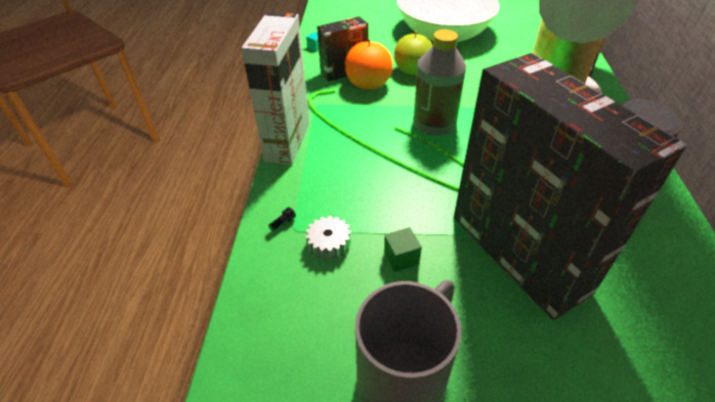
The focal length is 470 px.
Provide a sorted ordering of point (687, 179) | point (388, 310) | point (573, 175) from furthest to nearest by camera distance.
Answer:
point (687, 179)
point (388, 310)
point (573, 175)

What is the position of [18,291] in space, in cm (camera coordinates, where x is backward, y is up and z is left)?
(-155.1, -29.0, 108.7)

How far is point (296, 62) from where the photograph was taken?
58.8 centimetres

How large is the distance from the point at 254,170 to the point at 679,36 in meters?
1.501

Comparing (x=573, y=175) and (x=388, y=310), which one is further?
(x=388, y=310)

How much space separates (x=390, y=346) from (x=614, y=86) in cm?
60.0

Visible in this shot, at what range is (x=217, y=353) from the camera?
1.447 feet

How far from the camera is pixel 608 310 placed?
1.522 feet

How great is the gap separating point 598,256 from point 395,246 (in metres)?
0.192

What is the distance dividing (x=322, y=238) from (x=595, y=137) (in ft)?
0.945

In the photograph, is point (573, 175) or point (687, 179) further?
point (687, 179)

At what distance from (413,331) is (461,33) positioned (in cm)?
57.5

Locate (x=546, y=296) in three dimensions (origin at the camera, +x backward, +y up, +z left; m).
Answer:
(-0.450, -0.093, -0.185)

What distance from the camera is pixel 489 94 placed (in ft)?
1.365

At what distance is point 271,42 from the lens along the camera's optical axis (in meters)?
0.521

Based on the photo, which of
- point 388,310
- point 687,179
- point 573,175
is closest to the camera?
point 573,175

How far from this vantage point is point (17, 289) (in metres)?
1.554

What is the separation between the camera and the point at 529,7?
3.176 ft

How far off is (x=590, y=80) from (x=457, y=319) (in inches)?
20.77

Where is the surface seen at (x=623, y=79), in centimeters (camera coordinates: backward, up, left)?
(-112.5, 30.0, -65.6)

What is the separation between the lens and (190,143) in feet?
6.796

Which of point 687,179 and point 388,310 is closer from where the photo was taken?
point 388,310

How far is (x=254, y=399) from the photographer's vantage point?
411 mm
